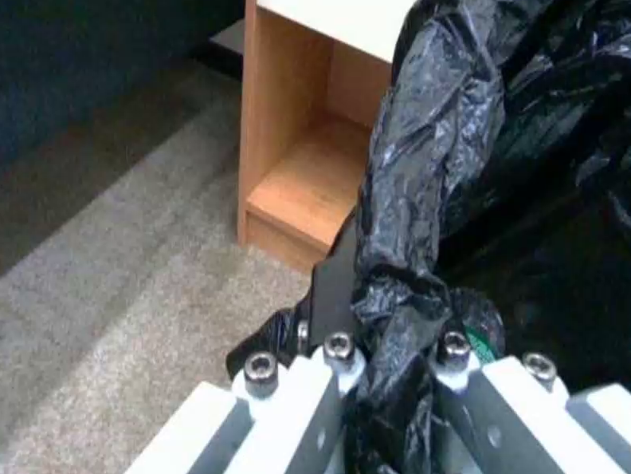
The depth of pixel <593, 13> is 0.14 m.
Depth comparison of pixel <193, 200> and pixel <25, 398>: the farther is pixel <193, 200>.
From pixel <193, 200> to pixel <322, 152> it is 0.23 m.
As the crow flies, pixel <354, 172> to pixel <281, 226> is 0.17 m.
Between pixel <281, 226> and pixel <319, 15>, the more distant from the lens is pixel <281, 226>.
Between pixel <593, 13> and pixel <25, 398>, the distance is 0.55 m.
